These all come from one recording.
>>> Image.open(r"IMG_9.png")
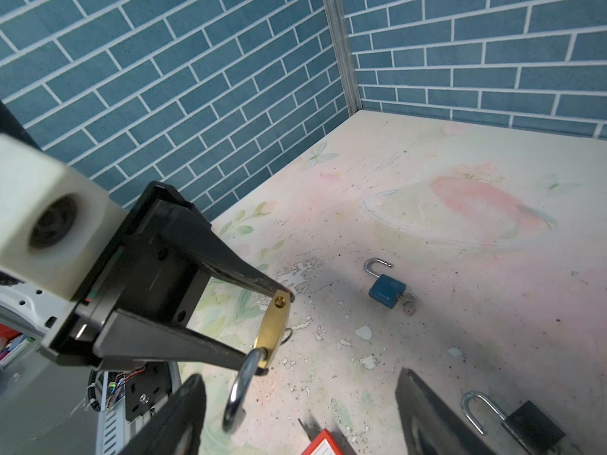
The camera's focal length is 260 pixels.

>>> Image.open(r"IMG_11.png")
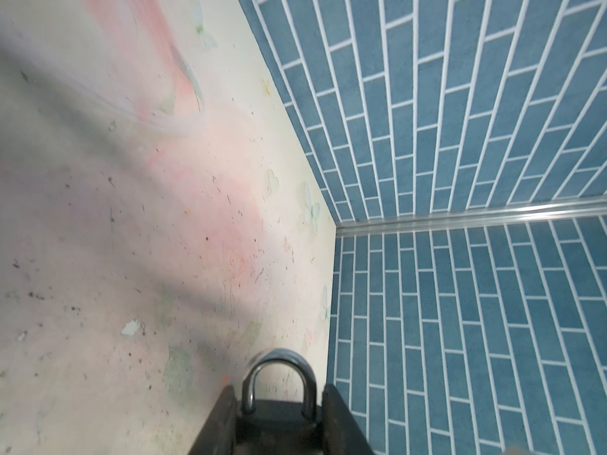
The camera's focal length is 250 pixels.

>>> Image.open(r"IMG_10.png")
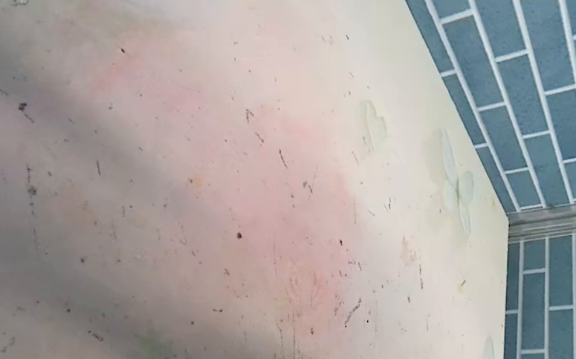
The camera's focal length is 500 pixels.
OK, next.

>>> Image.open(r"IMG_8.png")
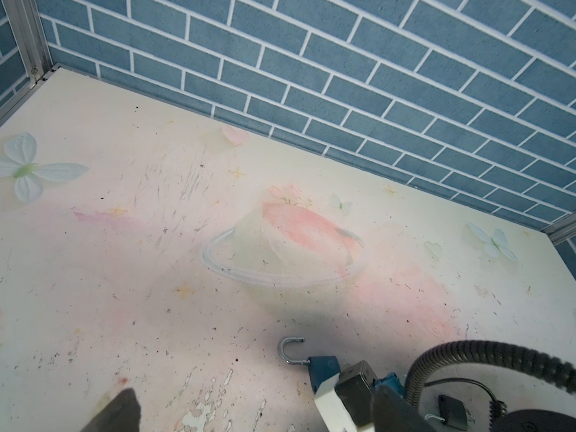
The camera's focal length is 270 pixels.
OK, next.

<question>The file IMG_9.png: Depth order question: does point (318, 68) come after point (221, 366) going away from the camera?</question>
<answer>yes</answer>
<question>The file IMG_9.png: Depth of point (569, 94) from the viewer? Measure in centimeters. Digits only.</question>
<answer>43.5</answer>
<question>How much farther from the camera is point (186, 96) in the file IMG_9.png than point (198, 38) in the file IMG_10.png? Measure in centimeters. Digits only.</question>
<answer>32.1</answer>
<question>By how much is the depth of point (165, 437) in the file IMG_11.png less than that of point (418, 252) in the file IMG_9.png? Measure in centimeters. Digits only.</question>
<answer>20.1</answer>
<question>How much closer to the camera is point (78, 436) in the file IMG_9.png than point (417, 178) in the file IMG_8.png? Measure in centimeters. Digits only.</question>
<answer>30.9</answer>
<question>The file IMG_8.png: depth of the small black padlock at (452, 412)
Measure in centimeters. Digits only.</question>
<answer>35.1</answer>
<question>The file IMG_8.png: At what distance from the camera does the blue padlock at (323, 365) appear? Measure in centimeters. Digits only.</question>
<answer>31.6</answer>
